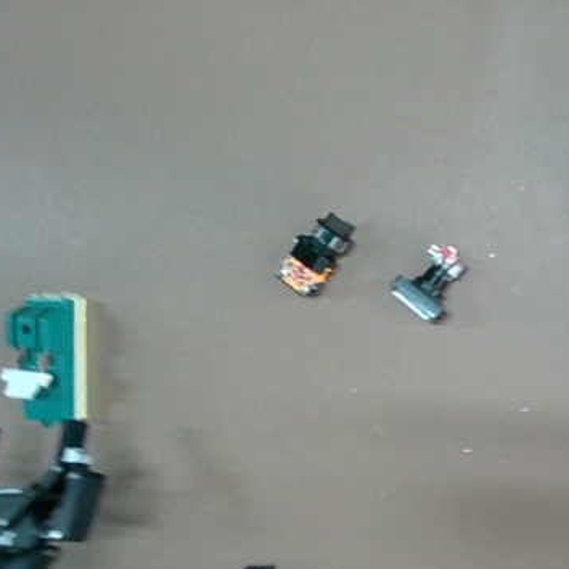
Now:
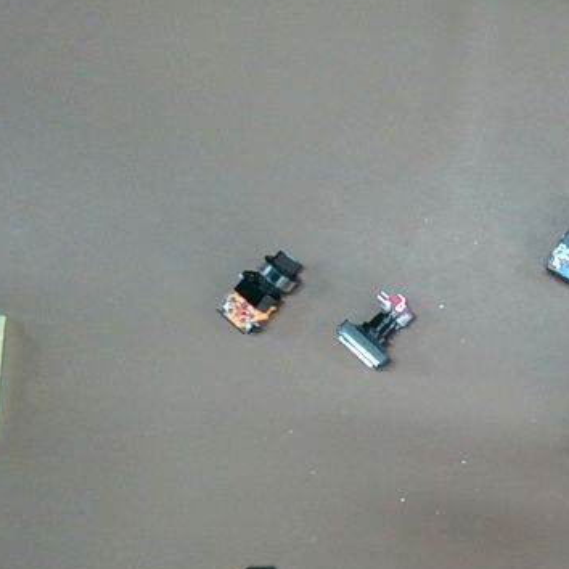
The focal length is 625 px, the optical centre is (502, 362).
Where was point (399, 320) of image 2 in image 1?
[451, 272]
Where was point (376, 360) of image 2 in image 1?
[432, 313]
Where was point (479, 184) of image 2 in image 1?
[521, 128]
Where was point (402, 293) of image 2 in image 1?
[452, 245]
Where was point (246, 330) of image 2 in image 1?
[305, 293]
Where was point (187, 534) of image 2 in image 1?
[265, 494]
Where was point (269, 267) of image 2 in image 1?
[321, 229]
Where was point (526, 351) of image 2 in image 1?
out of view
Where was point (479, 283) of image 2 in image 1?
[528, 229]
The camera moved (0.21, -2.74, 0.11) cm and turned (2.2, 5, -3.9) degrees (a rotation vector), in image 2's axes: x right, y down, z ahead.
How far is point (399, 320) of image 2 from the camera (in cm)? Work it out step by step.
In image 1: (451, 272)
Lens distortion: small
With the camera's turn undone = (451, 272) rotated by (-2.2, -5, 3.9) degrees = (401, 290)
Shift in y = 290 - 320 = -30 px
Pixels from centre = 290 - 362 = -72 px
Depth = (focal length × move down - pixels from centre × move ahead) / shift = (625 × (-2.74) - (-72) × 0.11) / (-30) = (-1712.5 - (-7.92)) / (-30) = -1704.58 / (-30) = 56.8 cm
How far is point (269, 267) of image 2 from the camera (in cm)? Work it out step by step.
In image 1: (321, 229)
Lens distortion: small
With the camera's turn undone = (321, 229) rotated by (-2.2, -5, 3.9) degrees = (271, 236)
Shift in y = 236 - 267 = -31 px
Pixels from centre = 236 - 362 = -126 px
Depth = (focal length × move down - pixels from centre × move ahead) / shift = (625 × (-2.74) - (-126) × 0.11) / (-31) = (-1712.5 - (-13.86)) / (-31) = -1698.64 / (-31) = 54.8 cm
